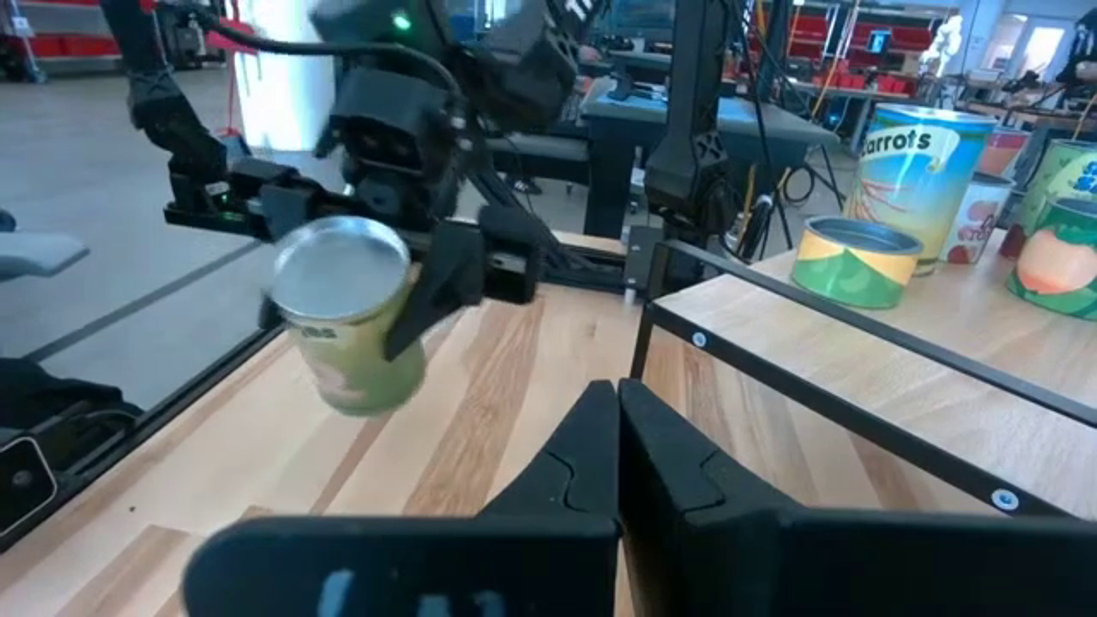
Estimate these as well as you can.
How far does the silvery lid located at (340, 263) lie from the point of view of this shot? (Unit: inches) 10.7 inches.
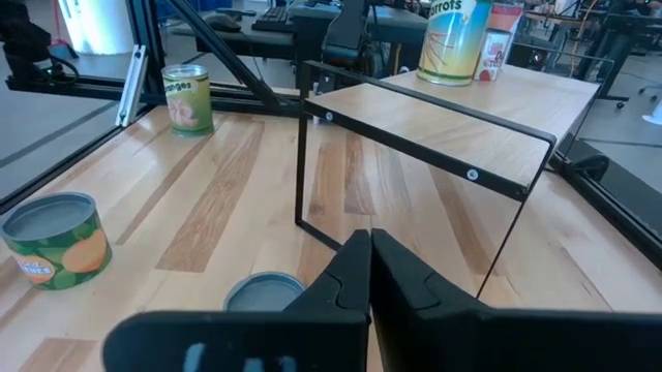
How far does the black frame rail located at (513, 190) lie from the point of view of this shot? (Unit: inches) 8.4 inches.
